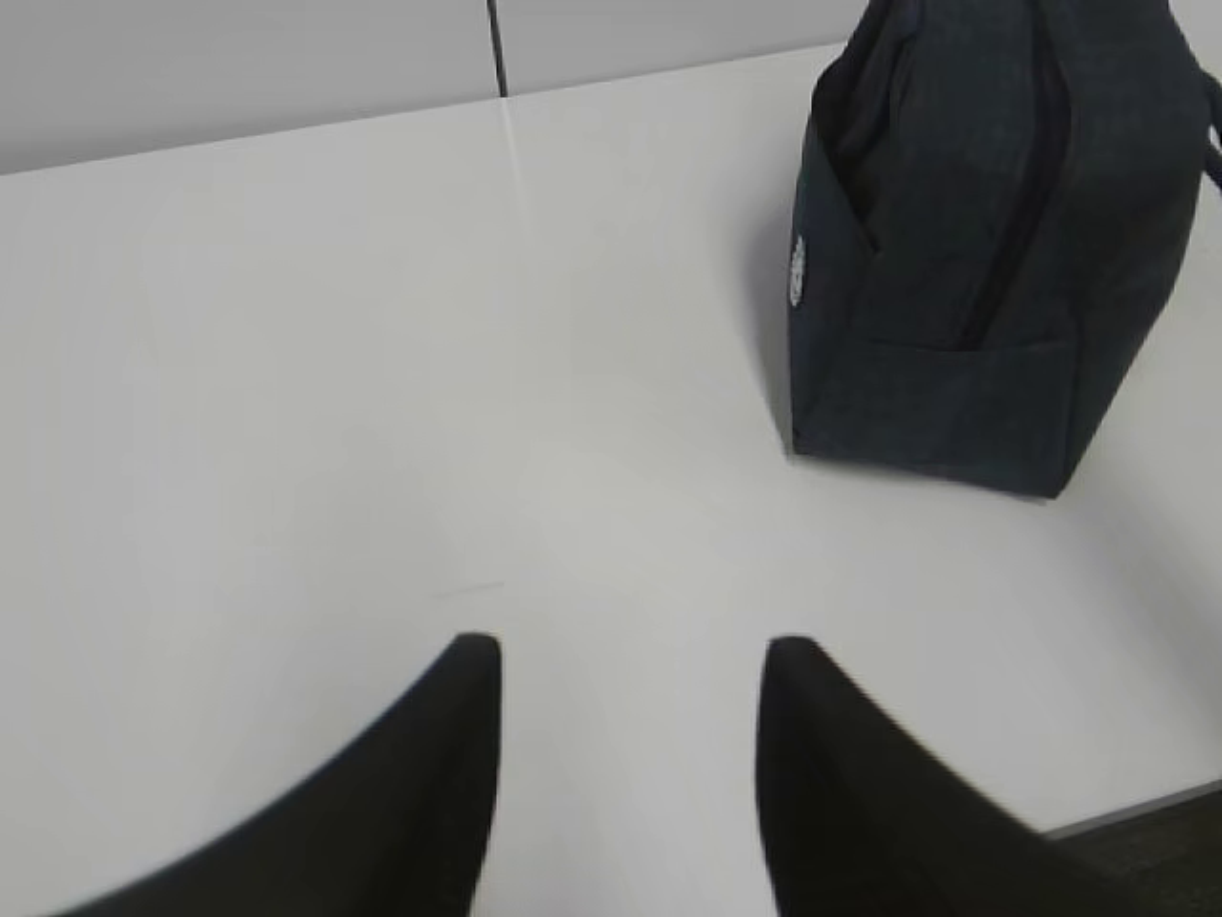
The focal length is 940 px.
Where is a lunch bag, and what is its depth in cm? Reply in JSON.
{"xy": [984, 251], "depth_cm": 36.3}
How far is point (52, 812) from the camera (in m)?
0.374
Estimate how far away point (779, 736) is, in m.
0.105
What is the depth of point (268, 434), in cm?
50.3
